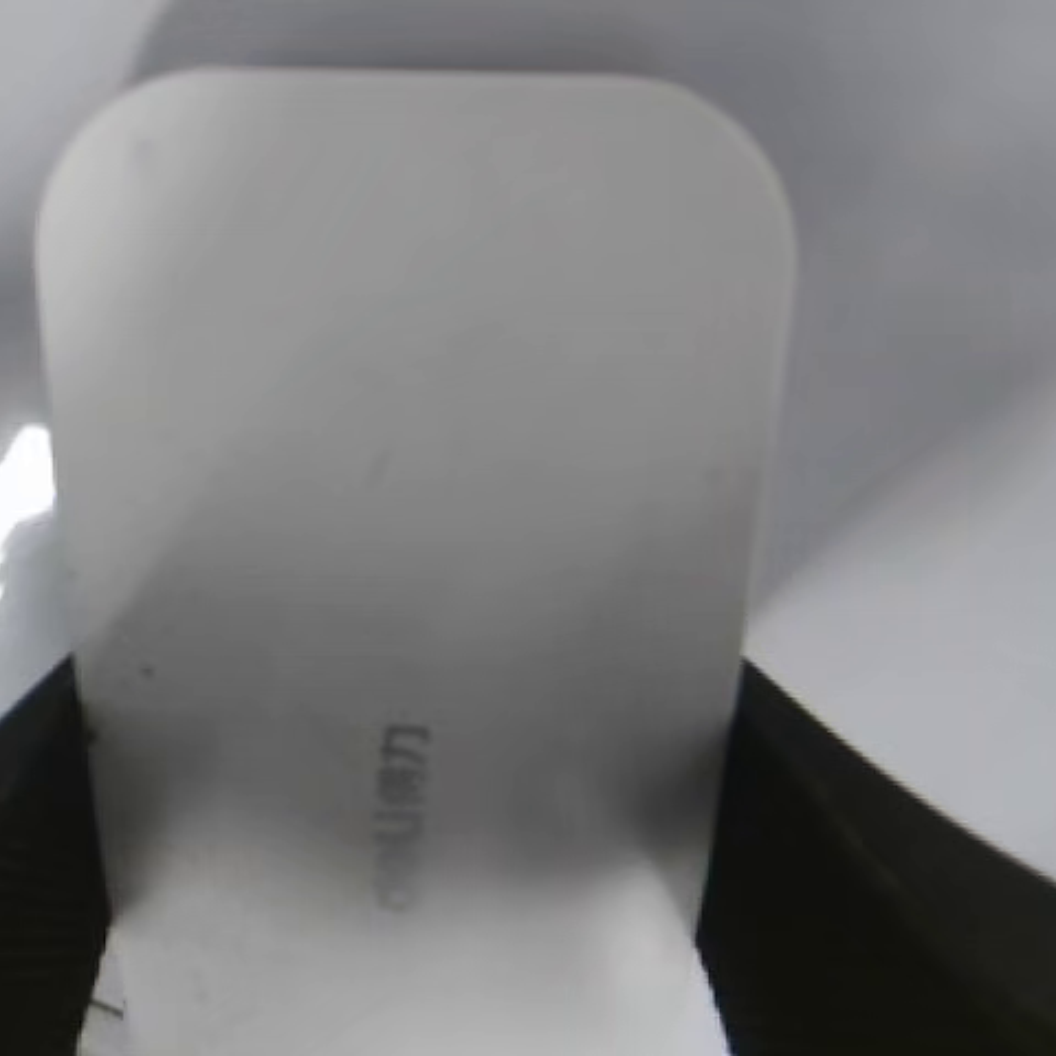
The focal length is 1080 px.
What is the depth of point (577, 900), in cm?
10.7
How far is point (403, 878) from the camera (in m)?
0.106
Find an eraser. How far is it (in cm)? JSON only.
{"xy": [408, 504], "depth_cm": 9.2}
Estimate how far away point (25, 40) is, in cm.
11.6
